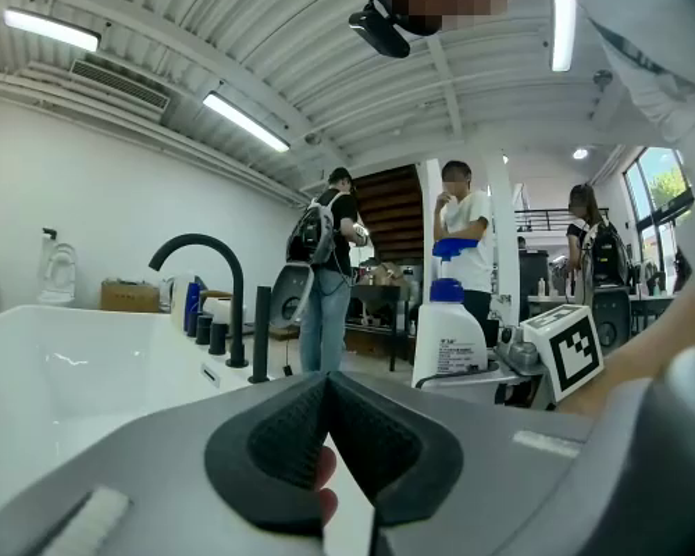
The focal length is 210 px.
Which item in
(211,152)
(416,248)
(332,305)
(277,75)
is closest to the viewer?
(332,305)

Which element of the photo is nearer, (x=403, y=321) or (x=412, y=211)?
(x=403, y=321)

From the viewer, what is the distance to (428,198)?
260.2 cm

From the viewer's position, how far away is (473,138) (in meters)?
2.091

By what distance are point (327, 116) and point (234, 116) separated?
3.715 feet

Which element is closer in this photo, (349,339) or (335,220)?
(335,220)

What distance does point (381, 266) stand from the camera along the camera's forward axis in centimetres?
263.0

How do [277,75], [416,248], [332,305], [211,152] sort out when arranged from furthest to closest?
[416,248] → [211,152] → [277,75] → [332,305]

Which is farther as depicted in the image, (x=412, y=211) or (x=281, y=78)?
(x=412, y=211)

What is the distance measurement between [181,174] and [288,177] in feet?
6.399

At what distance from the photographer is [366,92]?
182.8 cm

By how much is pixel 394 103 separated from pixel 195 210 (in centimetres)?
313.5

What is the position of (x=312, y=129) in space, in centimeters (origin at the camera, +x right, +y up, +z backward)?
(-43.6, 192.4, -234.1)

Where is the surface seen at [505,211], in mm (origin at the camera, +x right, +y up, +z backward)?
(1668, 670, -1889)

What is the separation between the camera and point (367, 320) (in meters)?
2.660

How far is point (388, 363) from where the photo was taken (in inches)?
88.13

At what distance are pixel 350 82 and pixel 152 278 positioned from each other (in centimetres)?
346.0

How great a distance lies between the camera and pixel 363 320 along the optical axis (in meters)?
2.635

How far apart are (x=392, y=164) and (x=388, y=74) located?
130.9 cm

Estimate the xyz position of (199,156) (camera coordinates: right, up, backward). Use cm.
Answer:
(-206.5, 170.9, -227.6)

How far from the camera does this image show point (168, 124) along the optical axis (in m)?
1.965

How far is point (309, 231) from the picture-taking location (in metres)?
1.366

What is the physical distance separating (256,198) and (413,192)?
286.9 centimetres
